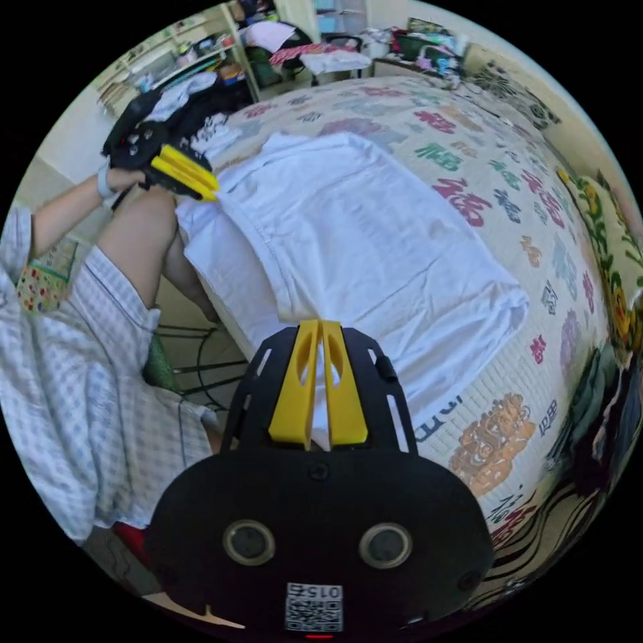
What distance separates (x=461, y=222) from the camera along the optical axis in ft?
0.848

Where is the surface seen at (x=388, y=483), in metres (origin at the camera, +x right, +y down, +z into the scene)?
(0.020, 0.044, 0.040)

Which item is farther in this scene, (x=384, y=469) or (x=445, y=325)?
(x=445, y=325)

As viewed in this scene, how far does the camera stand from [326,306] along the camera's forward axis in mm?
271

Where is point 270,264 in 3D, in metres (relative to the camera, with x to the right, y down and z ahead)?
(-0.078, -0.101, 0.290)

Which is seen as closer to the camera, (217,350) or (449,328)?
(449,328)

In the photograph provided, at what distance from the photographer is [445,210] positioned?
26.5cm

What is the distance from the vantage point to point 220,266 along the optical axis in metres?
0.309

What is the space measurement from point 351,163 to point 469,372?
0.442m

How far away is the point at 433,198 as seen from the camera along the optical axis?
0.271 m

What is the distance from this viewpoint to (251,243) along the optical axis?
30.1cm

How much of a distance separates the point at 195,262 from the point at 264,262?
0.171 metres

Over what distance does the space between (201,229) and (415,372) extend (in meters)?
0.481

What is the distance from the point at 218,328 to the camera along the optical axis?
2.966ft

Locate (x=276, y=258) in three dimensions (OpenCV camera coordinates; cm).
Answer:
(-7.0, -11.1, 29.1)

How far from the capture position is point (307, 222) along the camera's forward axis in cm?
29.1

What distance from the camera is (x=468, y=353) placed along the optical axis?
236 millimetres

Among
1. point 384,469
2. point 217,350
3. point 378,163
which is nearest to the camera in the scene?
point 384,469

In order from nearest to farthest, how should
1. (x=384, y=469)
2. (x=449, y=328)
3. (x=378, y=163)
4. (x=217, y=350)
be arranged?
(x=384, y=469) → (x=449, y=328) → (x=378, y=163) → (x=217, y=350)

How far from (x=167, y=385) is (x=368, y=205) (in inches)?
20.25

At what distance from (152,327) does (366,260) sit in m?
0.439

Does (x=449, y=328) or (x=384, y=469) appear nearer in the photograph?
(x=384, y=469)

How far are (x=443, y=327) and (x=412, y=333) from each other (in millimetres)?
50
